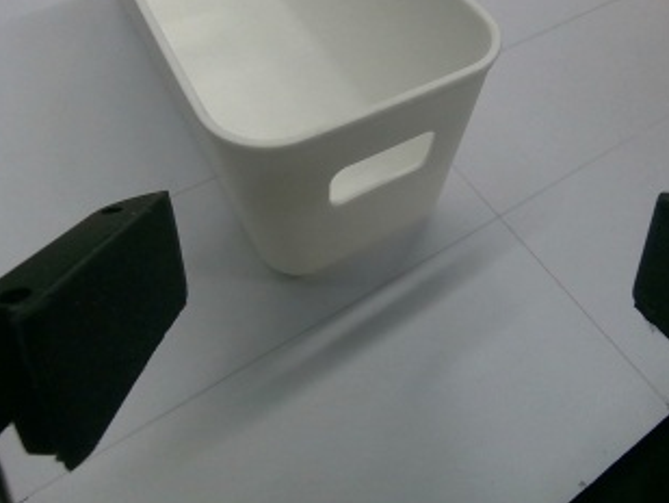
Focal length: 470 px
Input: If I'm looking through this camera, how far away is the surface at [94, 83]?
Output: approximately 27.2 cm
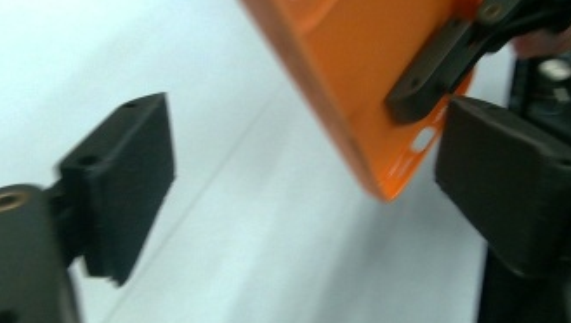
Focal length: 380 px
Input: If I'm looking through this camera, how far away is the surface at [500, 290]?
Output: approximately 27.1 cm
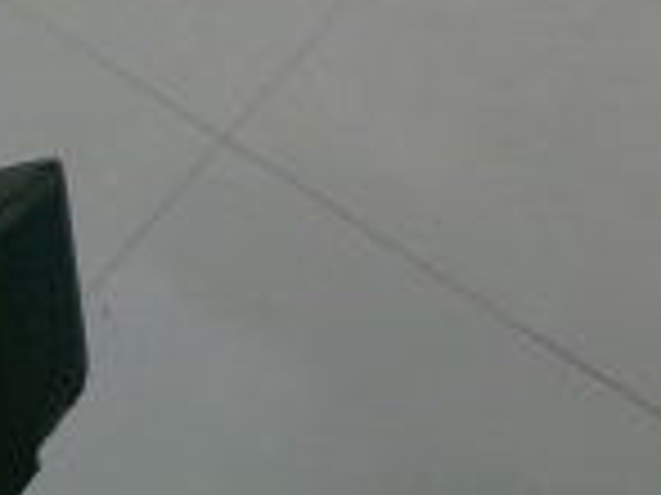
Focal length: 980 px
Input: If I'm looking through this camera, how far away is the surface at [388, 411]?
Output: approximately 18.9 cm
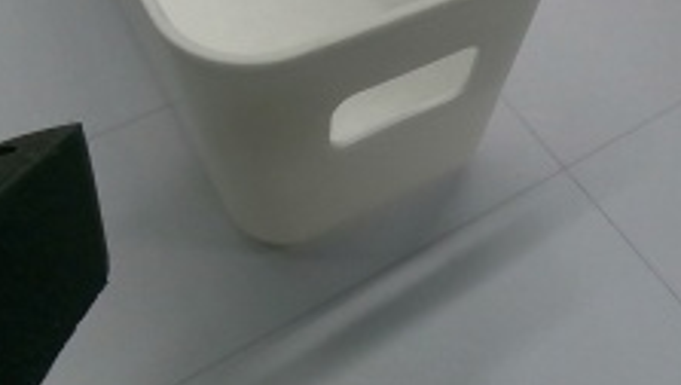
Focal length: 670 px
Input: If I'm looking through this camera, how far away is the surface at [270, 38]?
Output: approximately 25.4 cm
